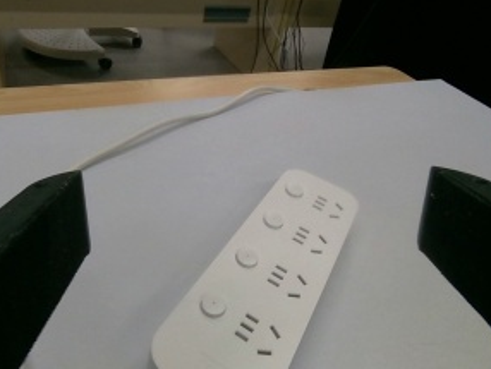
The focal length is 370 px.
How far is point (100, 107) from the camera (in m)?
0.440
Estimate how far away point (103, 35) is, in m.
1.949
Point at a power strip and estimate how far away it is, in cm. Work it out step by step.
Location: (263, 273)
Edges: (220, 254), (307, 323)
Size in the image = sqrt((307 - 220)**2 + (323 - 254)**2) = 111 px
Actual size ~ 6.6 cm
Distance = focal length * actual size / size in the image = 370 * 6.6 / 111 = 22.0 cm
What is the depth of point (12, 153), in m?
0.331
